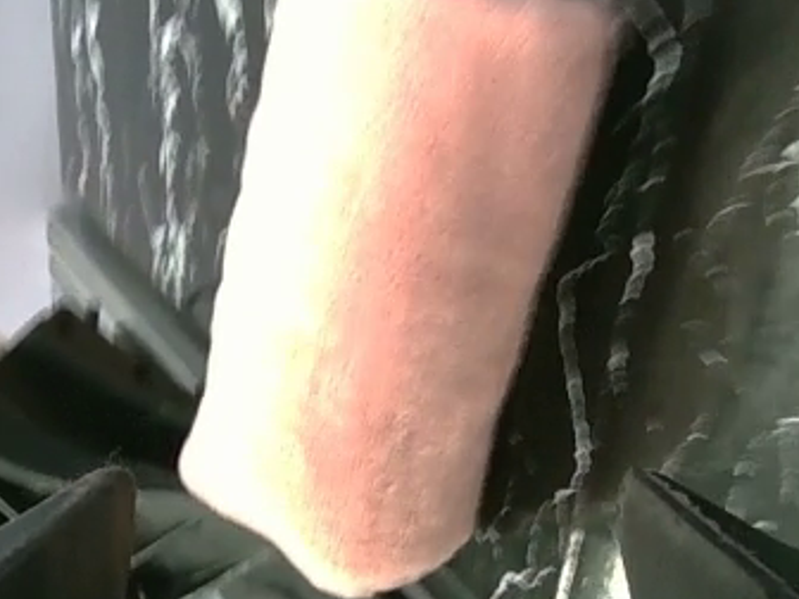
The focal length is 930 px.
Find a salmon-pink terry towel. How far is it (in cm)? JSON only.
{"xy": [431, 91], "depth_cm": 20.7}
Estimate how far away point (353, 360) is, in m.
0.238
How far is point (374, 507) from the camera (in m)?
0.254
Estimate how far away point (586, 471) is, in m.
0.278
